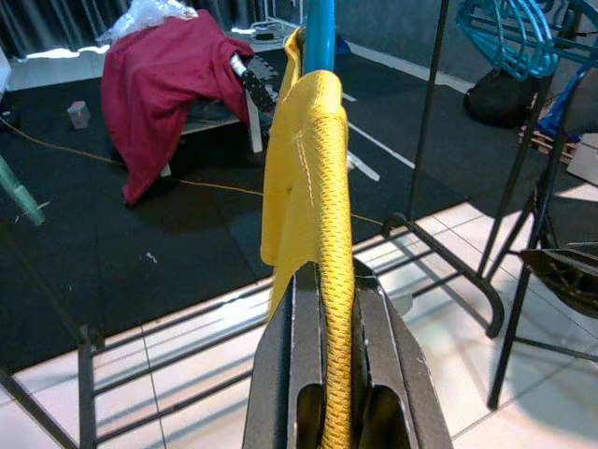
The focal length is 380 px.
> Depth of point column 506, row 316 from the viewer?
about 1102 millimeters
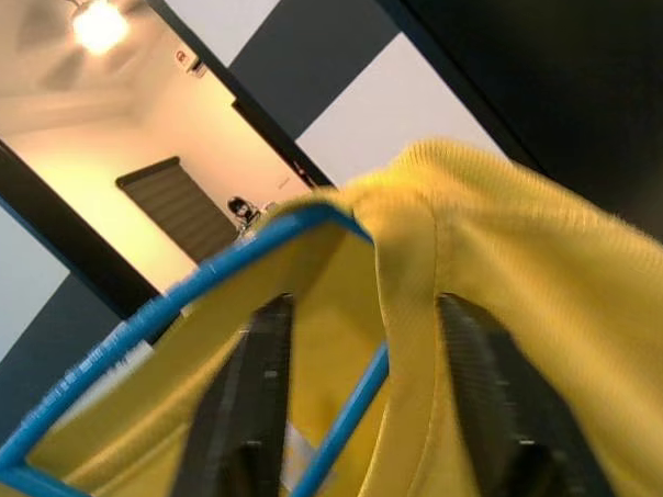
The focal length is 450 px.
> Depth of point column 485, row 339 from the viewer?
about 89 millimeters
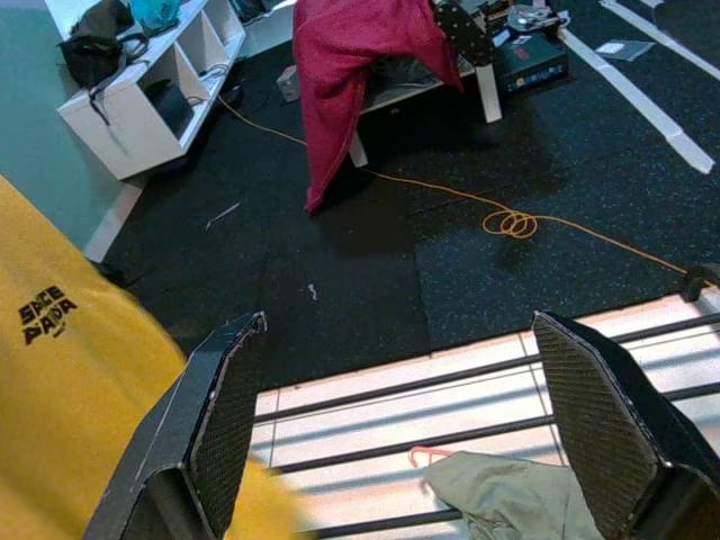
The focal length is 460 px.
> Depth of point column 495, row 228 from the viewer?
about 1118 millimeters
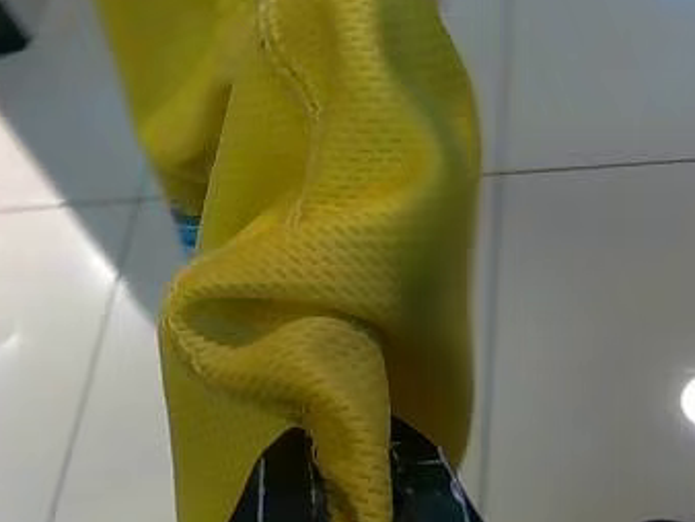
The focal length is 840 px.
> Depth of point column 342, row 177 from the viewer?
about 100 millimeters
